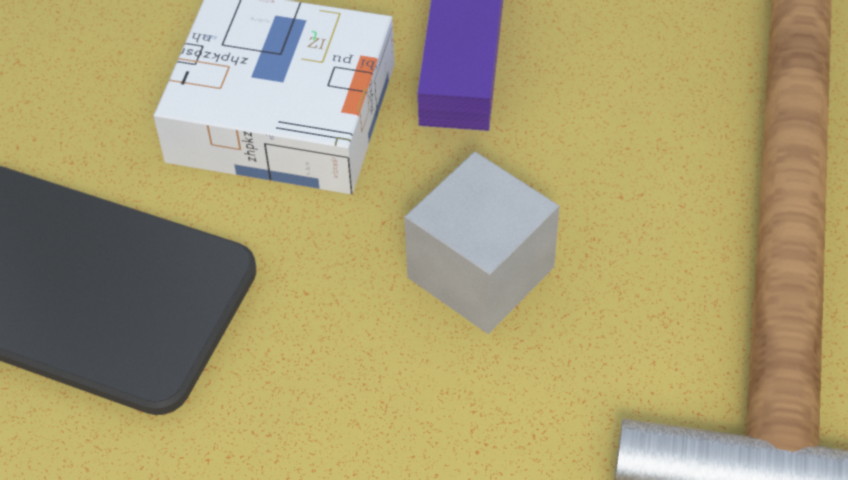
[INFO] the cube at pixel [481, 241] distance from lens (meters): 0.55
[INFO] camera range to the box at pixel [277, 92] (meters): 0.61
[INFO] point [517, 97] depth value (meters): 0.64
